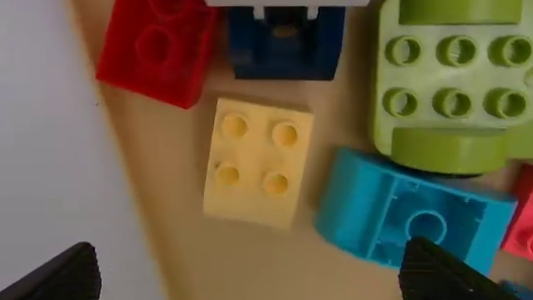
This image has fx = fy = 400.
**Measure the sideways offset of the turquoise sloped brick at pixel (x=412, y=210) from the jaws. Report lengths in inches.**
It's 2.0 inches right.

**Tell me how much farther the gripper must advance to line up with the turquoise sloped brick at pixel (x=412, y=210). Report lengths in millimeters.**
Roughly 27 millimeters.

